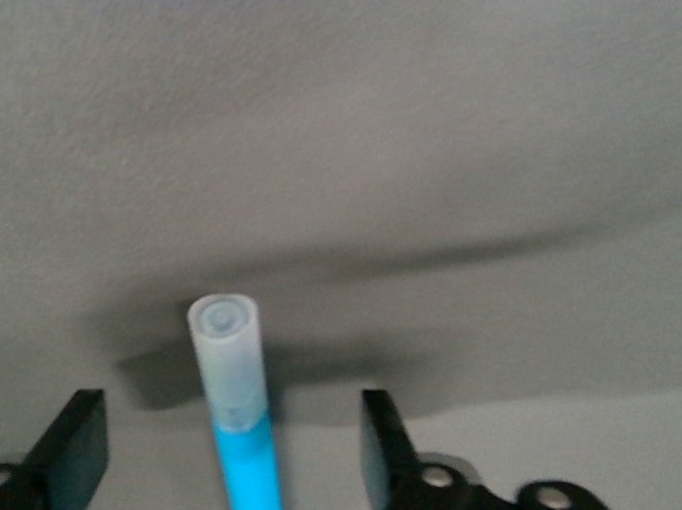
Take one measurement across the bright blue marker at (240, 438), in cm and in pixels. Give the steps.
Physical size ≈ 1.4 cm
Edge pixels: (215, 442), (272, 433)
Size in pixels = √((272 − 215)² + (442 − 433)²) = 58 px
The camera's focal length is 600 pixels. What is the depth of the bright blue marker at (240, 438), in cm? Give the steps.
Depth = focal length × physical size / size in pixels = 600 × 1.4 / 58 = 14.5 cm
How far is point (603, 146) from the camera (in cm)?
10.4
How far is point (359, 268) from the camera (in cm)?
12.4
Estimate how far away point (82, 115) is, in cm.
10.5
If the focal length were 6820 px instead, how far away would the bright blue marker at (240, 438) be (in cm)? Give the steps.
Depth = focal length × physical size / size in pixels = 6820 × 1.4 / 58 = 164.6 cm
